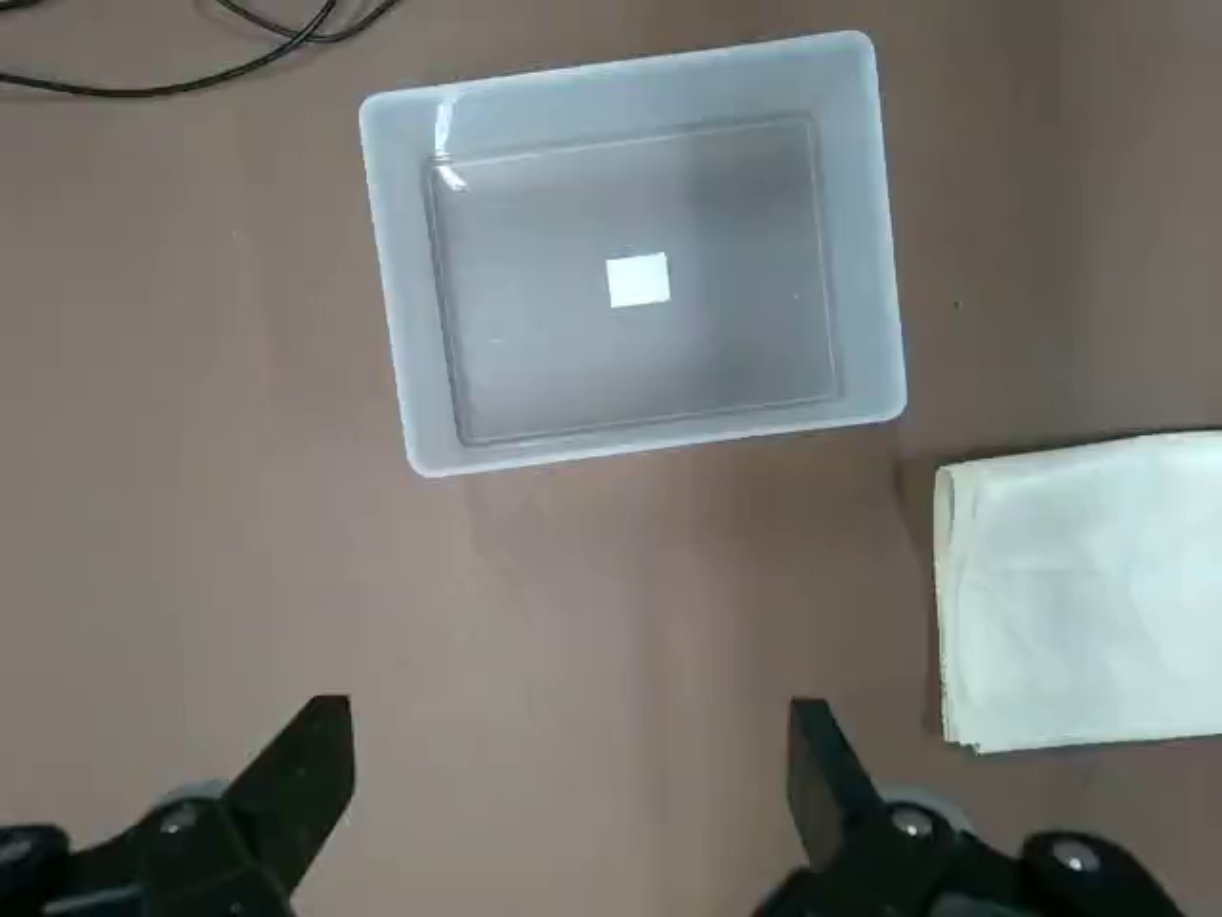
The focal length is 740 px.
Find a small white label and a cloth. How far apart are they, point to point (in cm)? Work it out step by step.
Small white label: at (638, 281), depth ≈ 56.8 cm
Cloth: at (1075, 554), depth ≈ 56.5 cm
Gap in the image plane ≈ 39.6 cm
Depth gap = 56.8 - 56.5 = 0.3 cm
Total distance = √(gap in the image plane² + depth gap²) = √(39.6² + 0.3²) = 39.6 cm
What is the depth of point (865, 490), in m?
0.58
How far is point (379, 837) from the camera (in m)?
0.60
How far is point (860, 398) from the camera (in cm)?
52.7
